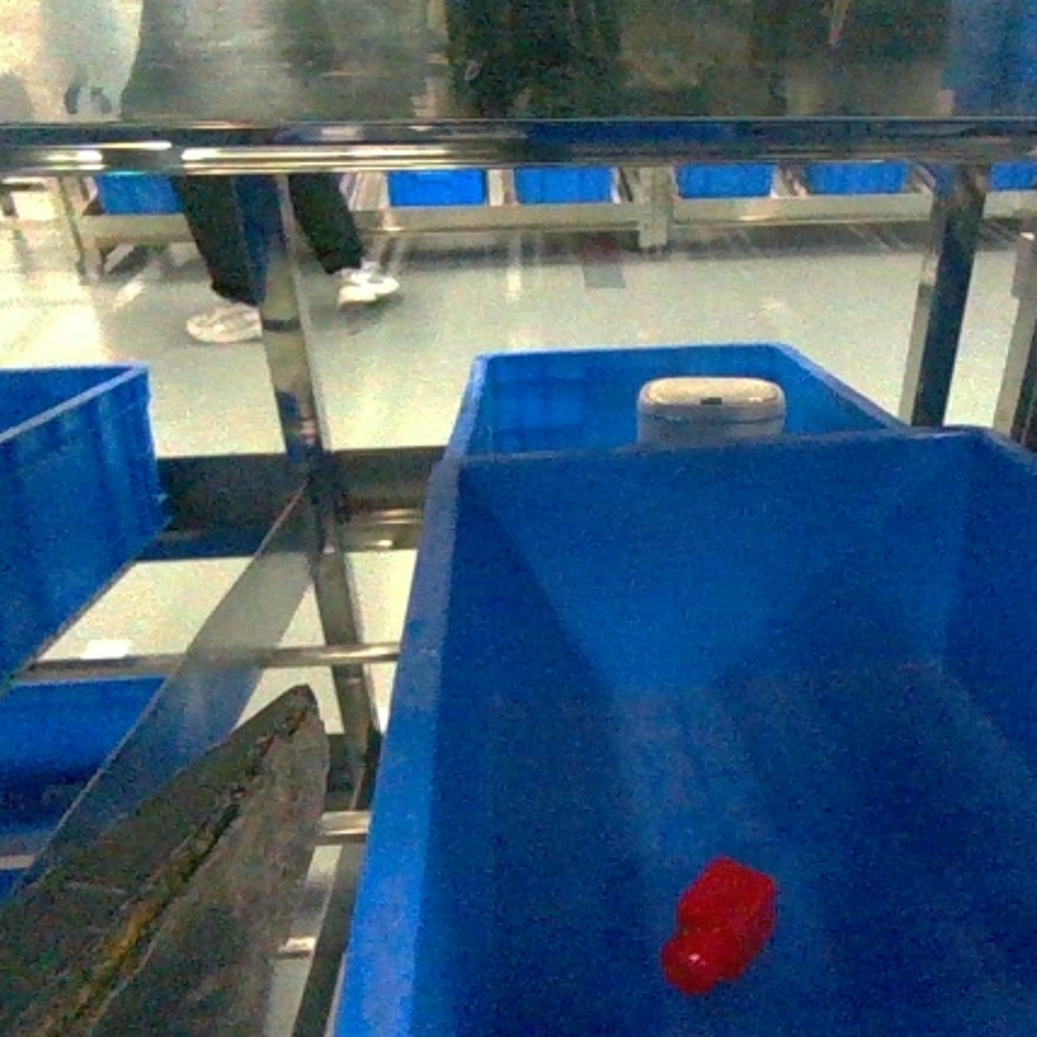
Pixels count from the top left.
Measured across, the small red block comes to 4.3 cm.
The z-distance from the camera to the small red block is 42.2 cm.
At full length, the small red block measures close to 6.0 cm.
